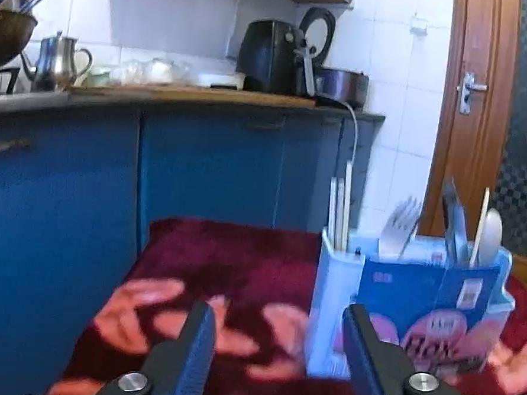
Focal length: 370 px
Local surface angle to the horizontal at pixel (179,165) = 89 deg
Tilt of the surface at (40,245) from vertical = 0 deg
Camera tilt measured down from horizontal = 17 deg
